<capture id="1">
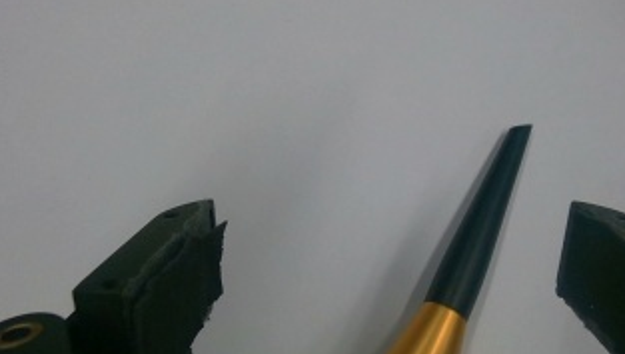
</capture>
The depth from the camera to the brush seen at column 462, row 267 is 15.2 centimetres.
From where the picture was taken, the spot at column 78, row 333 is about 6.5 centimetres away.
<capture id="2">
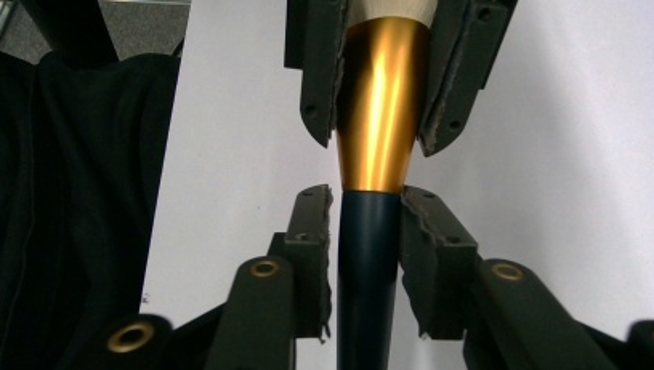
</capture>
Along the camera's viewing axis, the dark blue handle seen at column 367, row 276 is 7.8 centimetres out.
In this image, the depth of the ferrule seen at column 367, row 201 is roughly 8.0 centimetres.
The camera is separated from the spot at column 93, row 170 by 23.4 centimetres.
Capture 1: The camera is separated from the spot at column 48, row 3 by 26.4 centimetres.
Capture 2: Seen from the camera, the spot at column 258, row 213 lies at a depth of 15.8 centimetres.
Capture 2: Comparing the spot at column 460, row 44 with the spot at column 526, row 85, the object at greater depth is the spot at column 526, row 85.
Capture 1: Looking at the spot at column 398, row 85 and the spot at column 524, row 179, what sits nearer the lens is the spot at column 524, row 179.
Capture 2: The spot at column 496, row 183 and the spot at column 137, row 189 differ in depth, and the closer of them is the spot at column 496, row 183.
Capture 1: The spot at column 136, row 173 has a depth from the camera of 20.5 centimetres.
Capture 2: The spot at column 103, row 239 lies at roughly 22.2 centimetres from the camera.
